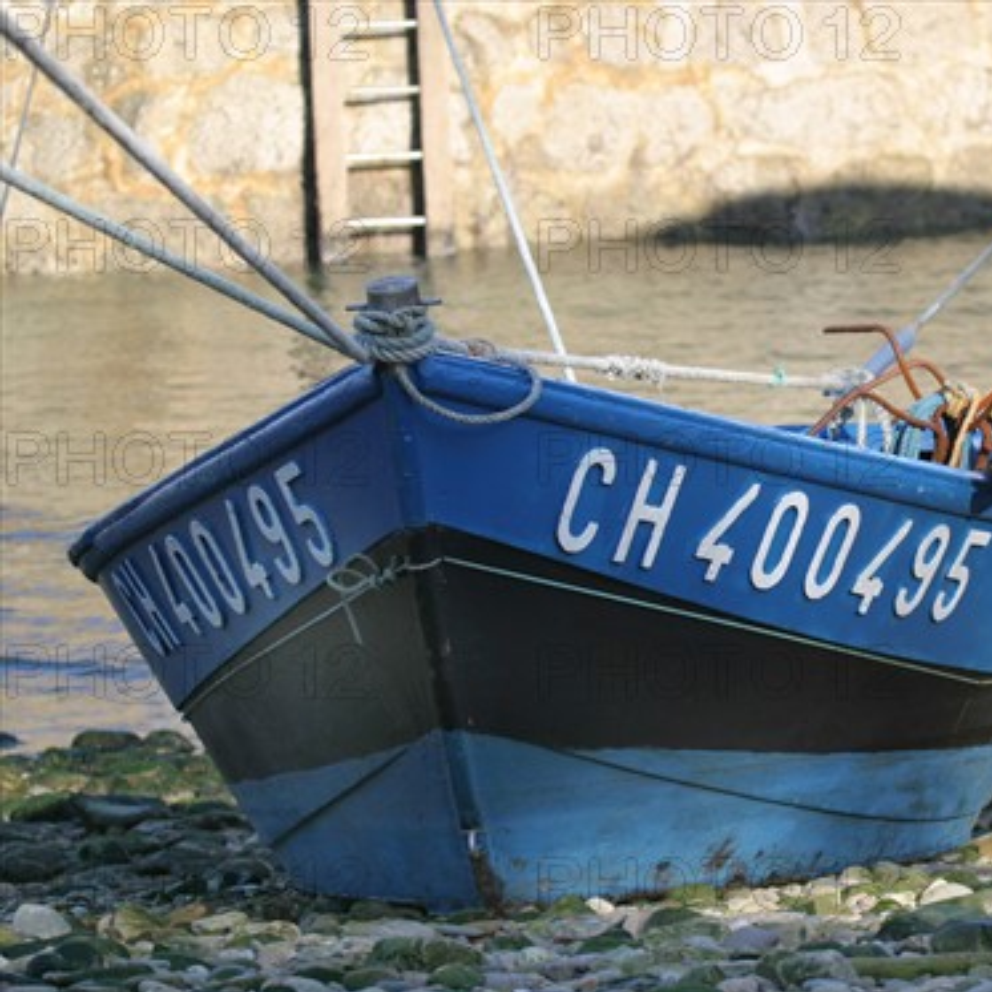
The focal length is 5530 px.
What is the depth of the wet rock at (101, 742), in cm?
1904.7
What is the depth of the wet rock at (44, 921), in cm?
1208.6
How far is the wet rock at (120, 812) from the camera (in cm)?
1635.9
